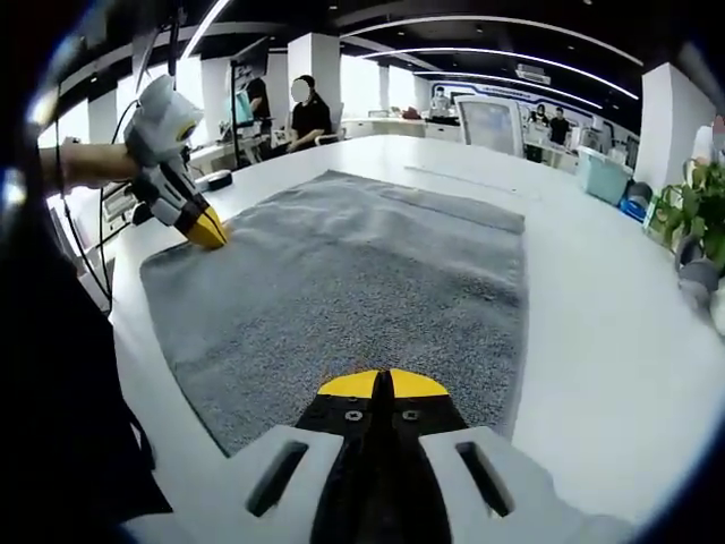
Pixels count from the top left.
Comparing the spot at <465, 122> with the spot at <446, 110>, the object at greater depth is the spot at <446, 110>.
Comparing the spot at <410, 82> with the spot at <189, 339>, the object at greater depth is the spot at <410, 82>.
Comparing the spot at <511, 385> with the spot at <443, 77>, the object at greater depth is the spot at <443, 77>.
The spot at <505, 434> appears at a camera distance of 84 mm.
